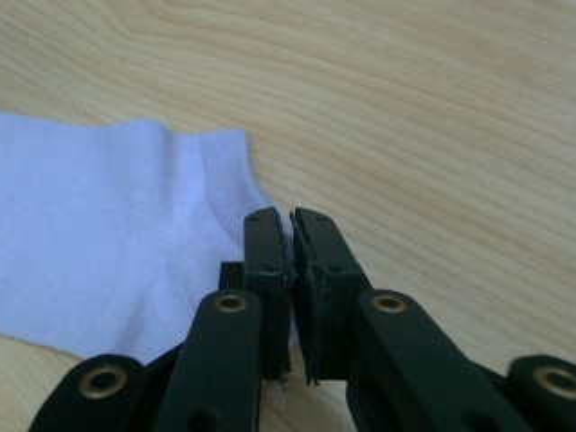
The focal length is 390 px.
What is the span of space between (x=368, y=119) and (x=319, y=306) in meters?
0.097

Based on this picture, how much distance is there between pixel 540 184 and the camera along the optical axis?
0.459 ft

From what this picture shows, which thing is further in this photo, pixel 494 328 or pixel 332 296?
pixel 494 328

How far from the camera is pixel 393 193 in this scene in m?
0.137

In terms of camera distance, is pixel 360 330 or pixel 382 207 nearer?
pixel 360 330

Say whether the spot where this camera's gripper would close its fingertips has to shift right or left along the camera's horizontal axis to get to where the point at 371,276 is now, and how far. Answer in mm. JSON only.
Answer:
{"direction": "right", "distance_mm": 27}

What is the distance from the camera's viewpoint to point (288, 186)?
0.138m

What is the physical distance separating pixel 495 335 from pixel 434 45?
12.1 cm

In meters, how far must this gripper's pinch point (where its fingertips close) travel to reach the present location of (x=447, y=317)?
0.053

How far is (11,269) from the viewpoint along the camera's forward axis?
0.114 m

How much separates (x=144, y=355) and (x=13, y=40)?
6.85 inches

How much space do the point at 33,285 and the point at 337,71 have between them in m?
0.136

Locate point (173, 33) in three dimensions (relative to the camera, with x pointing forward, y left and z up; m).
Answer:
(0.176, 0.053, 0.085)

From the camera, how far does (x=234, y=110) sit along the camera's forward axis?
154 millimetres

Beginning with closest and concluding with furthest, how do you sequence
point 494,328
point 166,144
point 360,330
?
point 360,330
point 494,328
point 166,144

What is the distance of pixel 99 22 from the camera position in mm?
180

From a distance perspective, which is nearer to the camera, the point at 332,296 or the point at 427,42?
the point at 332,296

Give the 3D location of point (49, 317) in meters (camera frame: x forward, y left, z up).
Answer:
(0.101, 0.065, -0.028)

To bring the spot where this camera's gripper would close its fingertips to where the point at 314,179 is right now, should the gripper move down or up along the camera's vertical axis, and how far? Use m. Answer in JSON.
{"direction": "up", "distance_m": 0.019}

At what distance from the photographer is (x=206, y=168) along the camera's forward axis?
0.422ft

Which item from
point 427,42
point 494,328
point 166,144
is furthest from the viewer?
point 427,42

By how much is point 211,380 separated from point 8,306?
0.099 metres

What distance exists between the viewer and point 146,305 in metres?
0.095

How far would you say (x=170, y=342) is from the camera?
9.1cm

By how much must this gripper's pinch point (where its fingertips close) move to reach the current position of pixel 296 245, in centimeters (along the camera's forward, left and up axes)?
(-1.8, -0.4, -0.1)

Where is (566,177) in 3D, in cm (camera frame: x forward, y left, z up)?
(14.2, -9.4, 1.3)

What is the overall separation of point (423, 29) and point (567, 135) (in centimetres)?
7.2
